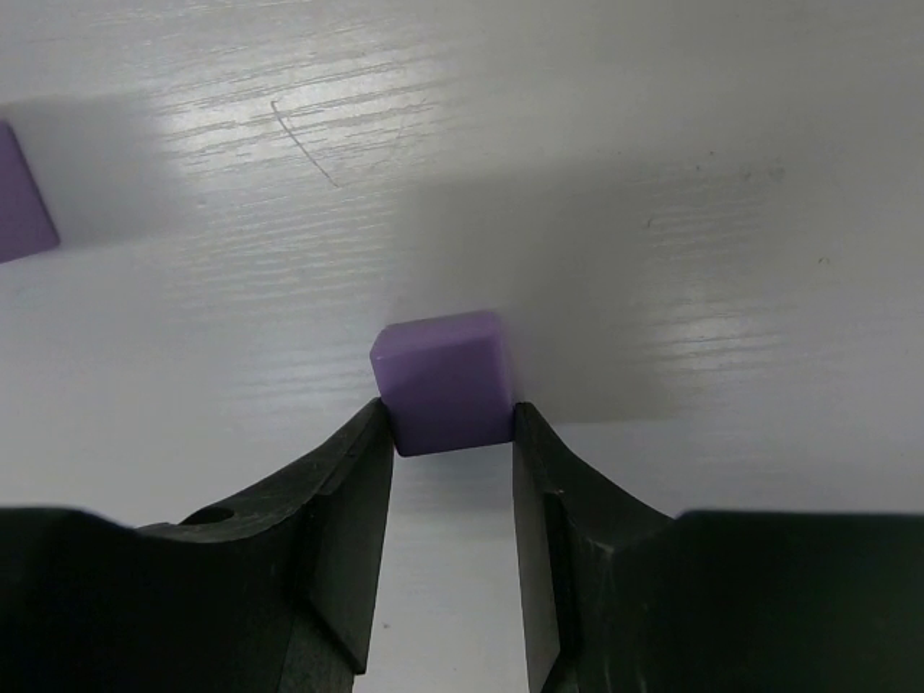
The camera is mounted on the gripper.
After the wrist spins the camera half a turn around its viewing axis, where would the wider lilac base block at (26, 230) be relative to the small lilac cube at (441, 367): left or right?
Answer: Right.
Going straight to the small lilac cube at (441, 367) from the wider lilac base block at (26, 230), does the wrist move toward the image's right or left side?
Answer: Right.
